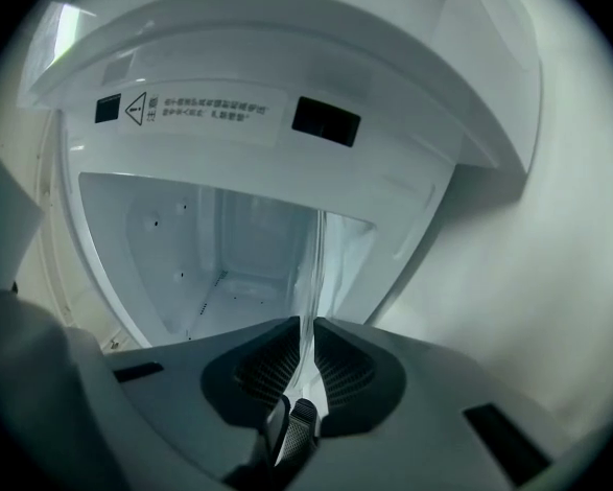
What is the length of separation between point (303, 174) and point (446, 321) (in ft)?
0.341

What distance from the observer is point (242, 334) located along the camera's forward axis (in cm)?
7.5

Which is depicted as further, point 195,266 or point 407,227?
point 195,266

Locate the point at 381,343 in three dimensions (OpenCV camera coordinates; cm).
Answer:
(3.8, 5.0, 6.9)

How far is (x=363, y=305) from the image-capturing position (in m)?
0.094

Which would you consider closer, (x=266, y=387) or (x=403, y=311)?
(x=266, y=387)

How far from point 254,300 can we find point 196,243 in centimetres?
18.2

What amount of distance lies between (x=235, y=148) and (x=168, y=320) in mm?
251

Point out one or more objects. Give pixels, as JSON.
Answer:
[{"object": "turntable plate", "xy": [311, 263]}, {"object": "warning label", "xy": [196, 112]}]

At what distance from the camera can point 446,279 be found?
0.072 m

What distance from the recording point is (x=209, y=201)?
262mm

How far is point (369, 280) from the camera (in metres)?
0.083

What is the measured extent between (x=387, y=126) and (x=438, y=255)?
0.078m

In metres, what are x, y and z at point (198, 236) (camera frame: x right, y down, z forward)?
(-0.206, -0.017, 0.269)

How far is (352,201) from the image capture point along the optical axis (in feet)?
0.198

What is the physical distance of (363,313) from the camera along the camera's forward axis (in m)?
0.099

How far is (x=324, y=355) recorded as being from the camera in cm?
9.2
